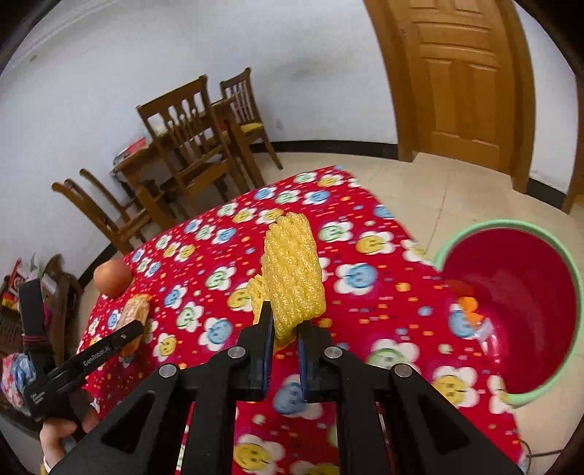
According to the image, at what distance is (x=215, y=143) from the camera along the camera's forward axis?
1.161 metres

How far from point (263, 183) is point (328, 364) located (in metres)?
1.606

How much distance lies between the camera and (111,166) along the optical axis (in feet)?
5.320

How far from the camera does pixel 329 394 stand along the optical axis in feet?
0.207

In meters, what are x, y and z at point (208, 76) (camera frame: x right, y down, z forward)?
(-0.888, -1.971, 1.892)

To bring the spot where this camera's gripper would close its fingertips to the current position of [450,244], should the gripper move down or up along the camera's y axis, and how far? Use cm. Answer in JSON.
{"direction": "up", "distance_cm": 4.3}

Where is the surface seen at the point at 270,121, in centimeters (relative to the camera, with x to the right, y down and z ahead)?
(-16.4, -125.7, 194.6)

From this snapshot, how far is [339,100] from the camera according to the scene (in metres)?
1.368

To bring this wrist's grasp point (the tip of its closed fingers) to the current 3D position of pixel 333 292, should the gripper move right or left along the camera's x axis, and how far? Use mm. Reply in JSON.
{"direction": "right", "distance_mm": 40}

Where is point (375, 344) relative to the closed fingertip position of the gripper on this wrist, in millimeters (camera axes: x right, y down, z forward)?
(65, 34, 21)

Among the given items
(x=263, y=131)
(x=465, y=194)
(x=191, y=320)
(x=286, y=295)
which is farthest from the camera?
(x=263, y=131)

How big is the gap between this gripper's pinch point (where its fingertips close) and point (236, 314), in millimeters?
105

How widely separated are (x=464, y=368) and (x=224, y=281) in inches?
9.97

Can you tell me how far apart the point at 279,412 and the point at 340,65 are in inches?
68.42

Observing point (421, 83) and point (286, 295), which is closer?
point (286, 295)

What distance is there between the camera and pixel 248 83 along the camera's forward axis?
1.321 metres

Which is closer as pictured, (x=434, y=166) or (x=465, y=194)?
(x=465, y=194)

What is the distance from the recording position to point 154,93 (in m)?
1.653

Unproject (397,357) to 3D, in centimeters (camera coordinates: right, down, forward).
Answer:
(8.0, 7.8, 13.7)

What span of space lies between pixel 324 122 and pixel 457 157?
1077 mm

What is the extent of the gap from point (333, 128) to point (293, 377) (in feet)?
6.015

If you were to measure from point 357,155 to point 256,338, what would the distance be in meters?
1.818

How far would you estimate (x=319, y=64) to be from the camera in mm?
1210

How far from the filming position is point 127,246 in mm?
1158

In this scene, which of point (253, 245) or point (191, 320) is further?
point (253, 245)

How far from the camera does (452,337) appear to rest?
0.128m

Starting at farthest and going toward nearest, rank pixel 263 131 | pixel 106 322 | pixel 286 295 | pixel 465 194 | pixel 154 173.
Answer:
1. pixel 154 173
2. pixel 263 131
3. pixel 465 194
4. pixel 106 322
5. pixel 286 295
